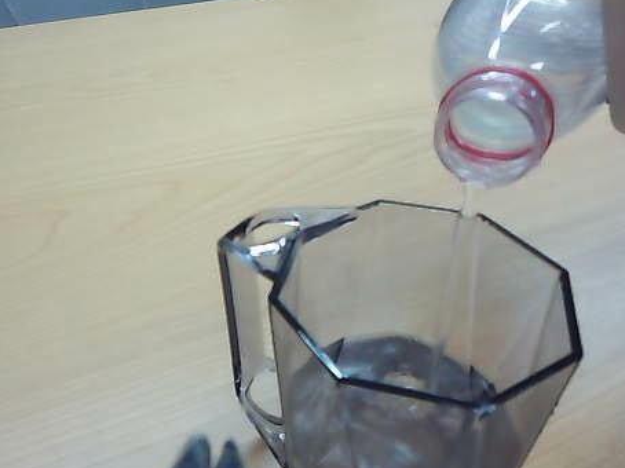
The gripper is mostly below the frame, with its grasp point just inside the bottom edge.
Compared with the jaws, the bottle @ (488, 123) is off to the right.
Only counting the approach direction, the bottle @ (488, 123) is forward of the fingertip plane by 0.110 m.
